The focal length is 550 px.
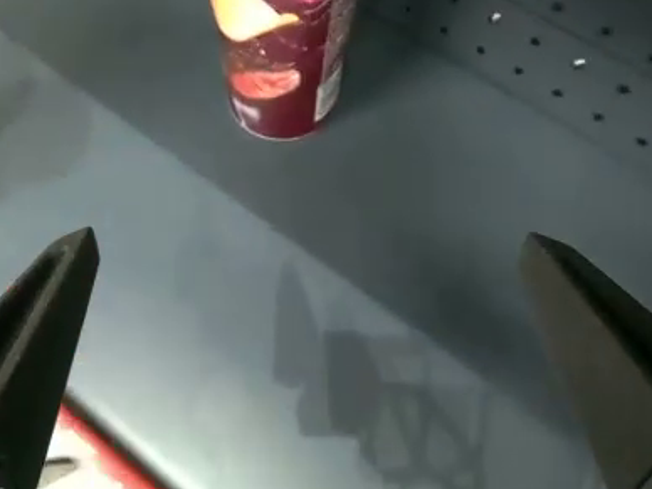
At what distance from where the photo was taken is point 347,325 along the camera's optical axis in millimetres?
305

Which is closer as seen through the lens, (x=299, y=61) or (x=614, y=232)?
(x=299, y=61)

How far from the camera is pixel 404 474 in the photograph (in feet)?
0.918

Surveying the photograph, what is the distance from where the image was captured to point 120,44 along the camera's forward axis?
359 mm

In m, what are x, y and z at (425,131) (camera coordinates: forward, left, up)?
(0.349, -0.061, 0.069)

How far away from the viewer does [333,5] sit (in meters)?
0.239

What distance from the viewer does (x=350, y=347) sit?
301 millimetres

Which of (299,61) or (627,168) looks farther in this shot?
(627,168)

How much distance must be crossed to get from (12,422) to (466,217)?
0.287 m

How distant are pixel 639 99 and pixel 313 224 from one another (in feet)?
0.578

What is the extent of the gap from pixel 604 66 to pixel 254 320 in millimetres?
219

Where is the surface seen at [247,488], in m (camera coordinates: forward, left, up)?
(0.272, 0.039, -0.122)

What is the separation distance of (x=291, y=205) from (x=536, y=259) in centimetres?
21.6

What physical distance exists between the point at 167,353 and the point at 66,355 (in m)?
0.201

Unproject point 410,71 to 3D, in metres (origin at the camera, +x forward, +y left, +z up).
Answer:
(0.366, -0.054, 0.110)

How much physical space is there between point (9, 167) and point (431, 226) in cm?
25.5

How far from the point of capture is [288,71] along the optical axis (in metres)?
0.272

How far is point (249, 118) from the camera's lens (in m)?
0.326

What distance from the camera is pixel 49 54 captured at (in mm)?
354

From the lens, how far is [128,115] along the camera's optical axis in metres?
0.341
